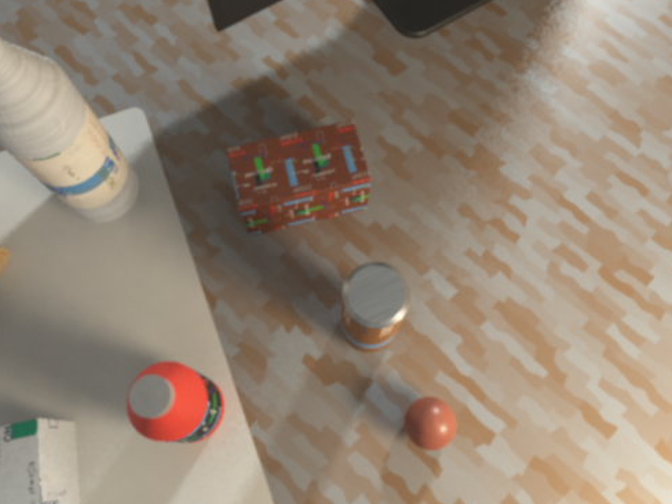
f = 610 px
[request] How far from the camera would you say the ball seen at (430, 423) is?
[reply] 53.4 cm
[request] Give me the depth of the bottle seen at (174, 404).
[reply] 46.0 cm
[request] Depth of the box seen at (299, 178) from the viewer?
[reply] 57.0 cm
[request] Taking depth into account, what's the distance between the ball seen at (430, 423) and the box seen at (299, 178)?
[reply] 24.6 cm
